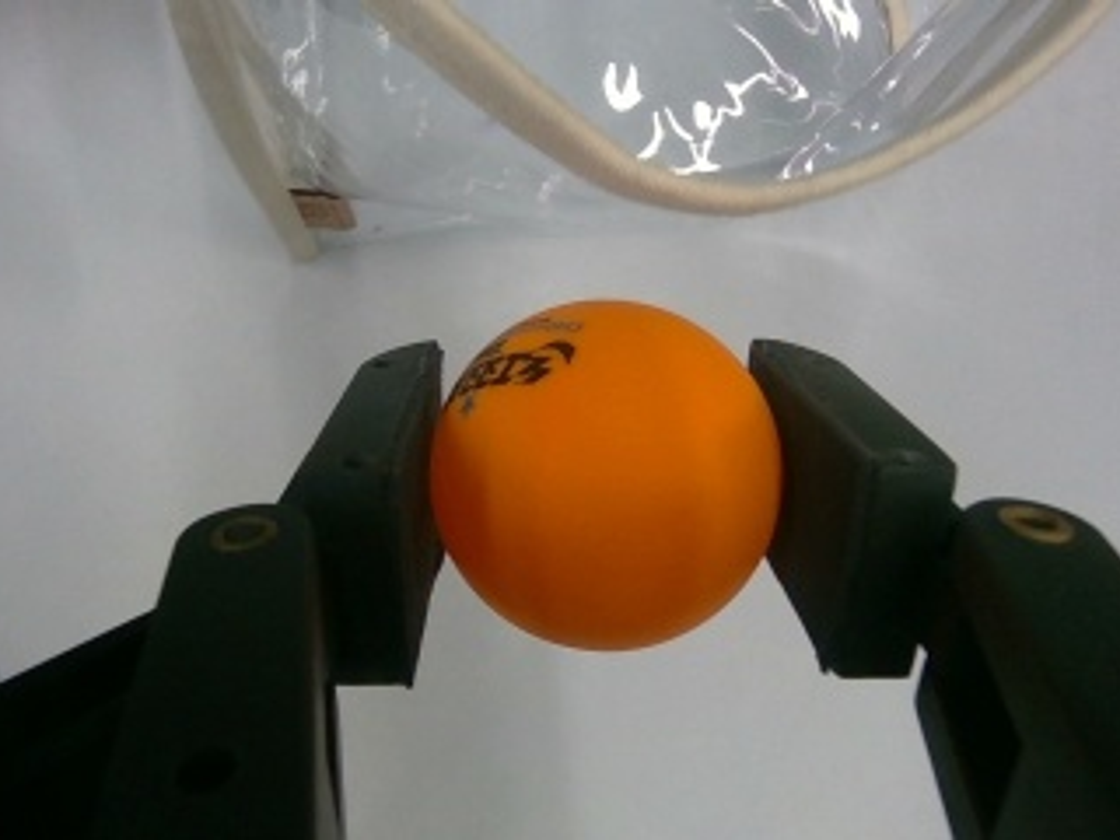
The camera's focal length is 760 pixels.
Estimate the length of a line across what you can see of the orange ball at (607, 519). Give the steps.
Actual span ≈ 4.3 cm
Edge pixels: (607, 302), (607, 649)
Span in pixels = 649 - 302 = 347 px
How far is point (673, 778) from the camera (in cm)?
29.8
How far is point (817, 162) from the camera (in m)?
0.292
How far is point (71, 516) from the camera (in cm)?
30.5
